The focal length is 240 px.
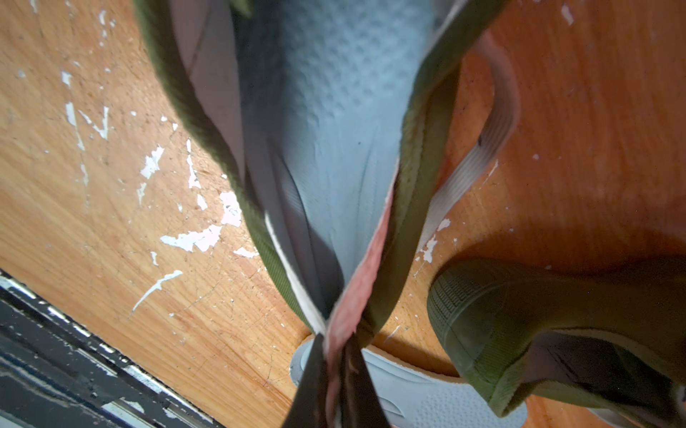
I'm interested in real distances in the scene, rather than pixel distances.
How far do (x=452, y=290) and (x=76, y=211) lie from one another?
0.238 metres

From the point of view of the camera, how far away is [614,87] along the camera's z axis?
0.459ft

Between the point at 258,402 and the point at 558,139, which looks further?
the point at 258,402

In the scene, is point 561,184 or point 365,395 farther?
point 561,184

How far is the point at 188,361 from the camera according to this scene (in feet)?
0.634

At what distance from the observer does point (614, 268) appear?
18.7 centimetres

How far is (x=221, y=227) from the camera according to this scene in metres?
0.155

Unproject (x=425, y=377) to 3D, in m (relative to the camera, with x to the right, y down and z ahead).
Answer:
(0.076, 0.134, 0.203)

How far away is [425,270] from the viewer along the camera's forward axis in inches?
6.93

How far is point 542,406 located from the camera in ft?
0.802

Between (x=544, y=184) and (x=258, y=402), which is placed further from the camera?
(x=258, y=402)

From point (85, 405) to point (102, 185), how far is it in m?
0.196

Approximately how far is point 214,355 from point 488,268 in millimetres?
213

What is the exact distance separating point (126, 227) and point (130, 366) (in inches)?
4.80

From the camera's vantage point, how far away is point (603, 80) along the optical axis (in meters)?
0.138

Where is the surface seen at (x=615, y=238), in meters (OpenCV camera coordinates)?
(0.207, 0.021, 0.177)

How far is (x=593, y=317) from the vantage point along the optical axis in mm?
128

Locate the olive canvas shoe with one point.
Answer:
(423, 156)
